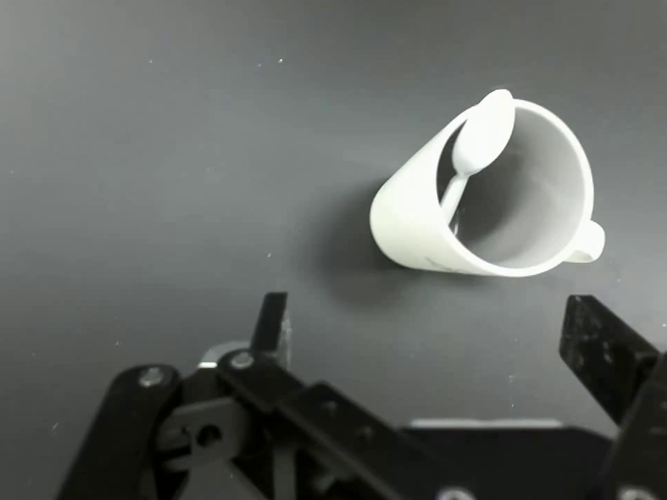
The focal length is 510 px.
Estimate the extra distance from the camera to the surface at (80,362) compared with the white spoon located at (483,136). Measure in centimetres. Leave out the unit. 8.9
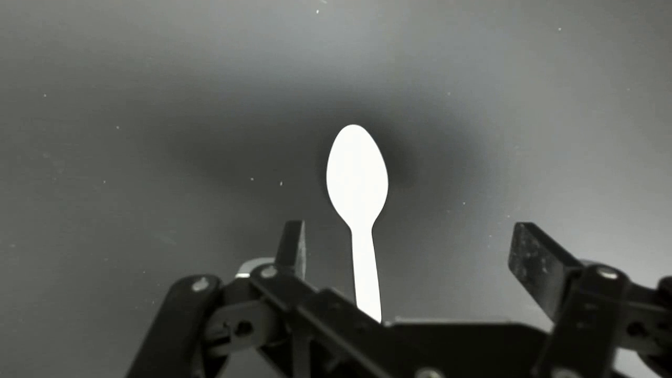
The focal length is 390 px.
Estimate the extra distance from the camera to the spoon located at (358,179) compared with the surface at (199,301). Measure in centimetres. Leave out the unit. 10.3
